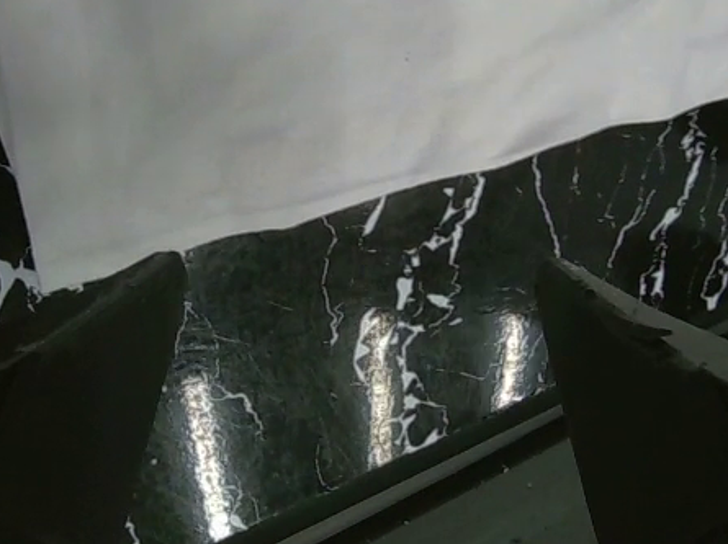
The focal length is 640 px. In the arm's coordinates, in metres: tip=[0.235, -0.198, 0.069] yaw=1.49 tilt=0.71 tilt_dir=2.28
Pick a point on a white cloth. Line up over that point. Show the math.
White cloth: pixel (251, 10)
Spot straight below the gripper: (258, 189)
Gap right in the picture ~ 0.000 m
Gap up in the picture ~ 0.054 m
Picture right, in the arm's axes = (cos(yaw), sin(yaw)) = (cos(1.49), sin(1.49)) = (0.081, 0.997)
Picture up, in the arm's axes = (-sin(yaw), cos(yaw)) = (-0.997, 0.081)
Move = gap right * picture right + gap up * picture up = 0.000 * (0.081, 0.997) + 0.054 * (-0.997, 0.081) = (-0.054, 0.004) m
Goal = tip + move = (0.235, -0.198) + (-0.054, 0.004) = (0.181, -0.194) m
Length of the move = sqrt((-0.054)**2 + 0.004**2) = 0.054 m
Already lined up (within 0.02 m)? 0.054 >= 0.02, so no
